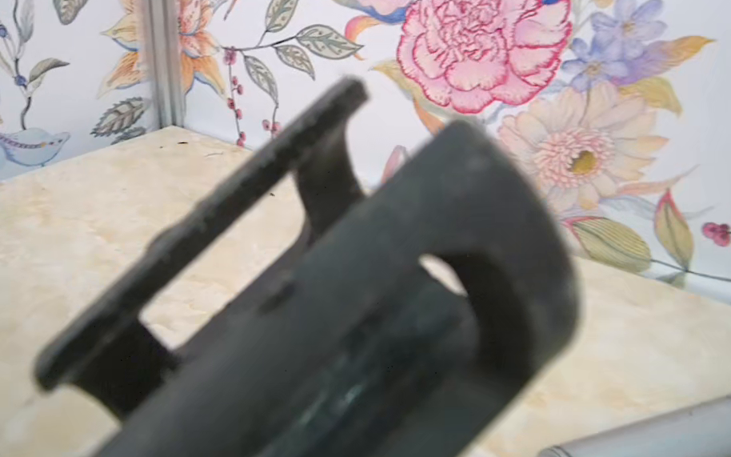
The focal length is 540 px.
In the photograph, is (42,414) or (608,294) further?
(608,294)

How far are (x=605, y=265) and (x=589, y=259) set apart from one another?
0.013 m

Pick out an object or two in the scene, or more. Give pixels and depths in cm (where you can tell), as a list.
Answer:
- black microphone clip [321, 341]
- silver microphone [728, 431]: 30.4 cm

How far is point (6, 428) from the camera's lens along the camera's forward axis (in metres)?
0.278

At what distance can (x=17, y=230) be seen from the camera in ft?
1.490

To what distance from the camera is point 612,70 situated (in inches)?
18.83

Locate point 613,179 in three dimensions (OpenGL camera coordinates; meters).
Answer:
(0.207, 0.041, -0.508)

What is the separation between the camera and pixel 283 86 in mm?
647

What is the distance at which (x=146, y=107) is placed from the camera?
742mm

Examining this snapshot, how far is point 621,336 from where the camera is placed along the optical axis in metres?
0.426

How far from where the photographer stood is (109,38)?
661 mm

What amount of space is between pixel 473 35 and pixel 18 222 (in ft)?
1.516

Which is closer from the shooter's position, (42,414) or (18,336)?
(42,414)

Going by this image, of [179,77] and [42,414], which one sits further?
[179,77]

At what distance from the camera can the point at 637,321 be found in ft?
1.451

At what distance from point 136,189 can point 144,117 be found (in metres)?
0.239

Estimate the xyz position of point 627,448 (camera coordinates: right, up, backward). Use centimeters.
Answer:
(12.0, -9.7, -28.6)

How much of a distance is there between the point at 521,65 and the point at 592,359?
0.246 m
